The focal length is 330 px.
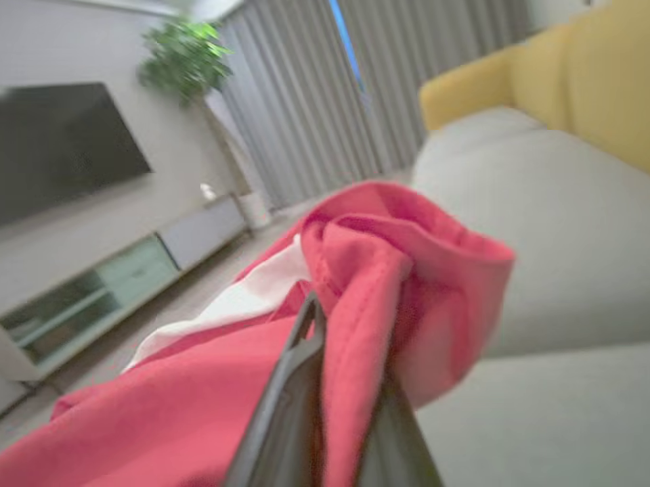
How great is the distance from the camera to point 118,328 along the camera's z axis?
2287 mm

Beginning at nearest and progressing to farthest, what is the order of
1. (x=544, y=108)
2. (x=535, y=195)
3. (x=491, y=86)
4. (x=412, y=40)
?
(x=535, y=195) → (x=544, y=108) → (x=491, y=86) → (x=412, y=40)

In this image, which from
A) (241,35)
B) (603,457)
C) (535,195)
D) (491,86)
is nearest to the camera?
(603,457)

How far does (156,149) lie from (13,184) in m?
1.136

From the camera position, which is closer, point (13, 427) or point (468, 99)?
point (13, 427)

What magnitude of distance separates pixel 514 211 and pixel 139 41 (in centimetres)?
345.9

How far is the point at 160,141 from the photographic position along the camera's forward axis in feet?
9.566

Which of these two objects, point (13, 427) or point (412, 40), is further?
point (412, 40)

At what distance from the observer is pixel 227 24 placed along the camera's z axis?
11.586 feet

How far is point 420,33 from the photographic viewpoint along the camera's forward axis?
3017mm

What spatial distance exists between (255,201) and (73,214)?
1.544m

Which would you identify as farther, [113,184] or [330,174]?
[330,174]

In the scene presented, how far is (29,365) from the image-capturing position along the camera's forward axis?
1.570 metres

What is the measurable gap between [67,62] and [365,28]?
2394mm

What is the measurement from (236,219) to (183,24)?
1.684 meters

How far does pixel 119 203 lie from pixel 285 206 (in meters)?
1.950

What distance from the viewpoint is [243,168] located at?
12.150 ft

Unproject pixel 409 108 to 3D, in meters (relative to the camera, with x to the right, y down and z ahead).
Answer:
(0.812, -1.284, 3.279)

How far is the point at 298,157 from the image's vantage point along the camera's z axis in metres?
3.837

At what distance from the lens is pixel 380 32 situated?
122.71 inches

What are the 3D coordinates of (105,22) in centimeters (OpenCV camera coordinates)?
(-172.5, -174.2, 272.0)

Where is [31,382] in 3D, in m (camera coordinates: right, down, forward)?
(-1.600, 0.755, 1.736)

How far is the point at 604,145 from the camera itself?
91.4 cm
